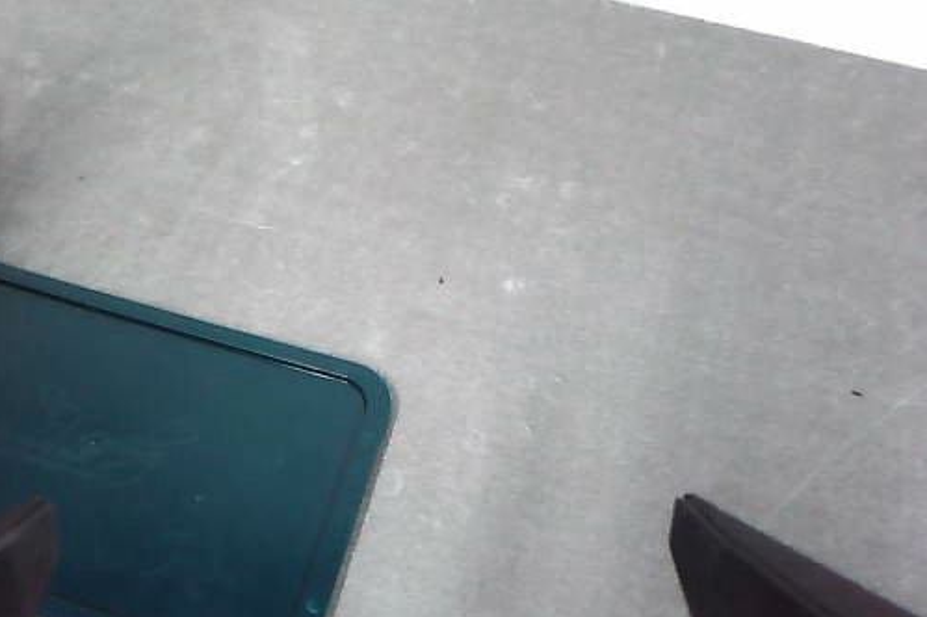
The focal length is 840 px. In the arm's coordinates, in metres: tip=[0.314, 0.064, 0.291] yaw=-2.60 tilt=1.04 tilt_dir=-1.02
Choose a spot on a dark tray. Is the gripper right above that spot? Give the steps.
Dark tray: at (86, 463)
Going straight down, the gripper lands: below the image
Offset right in the image ≈ -0.137 m
Offset up in the image ≈ 0.142 m
Image right, in the arm's axes = (cos(yaw), sin(yaw)) = (cos(-2.60), sin(-2.60)) = (-0.857, -0.516)
Image up, in the arm's axes = (-sin(yaw), cos(yaw)) = (0.516, -0.857)
Move = offset right × image right + offset up × image up = -0.137 × (-0.857, -0.516) + 0.142 × (0.516, -0.857) = (0.191, -0.051) m
Target = tip + move = (0.314, 0.064) + (0.191, -0.051) = (0.505, 0.013) m
Length of the move = √(0.191² + (-0.051)²) = 0.198 m
Lined up (within 0.02 m)? 0.198 ≥ 0.02, so no
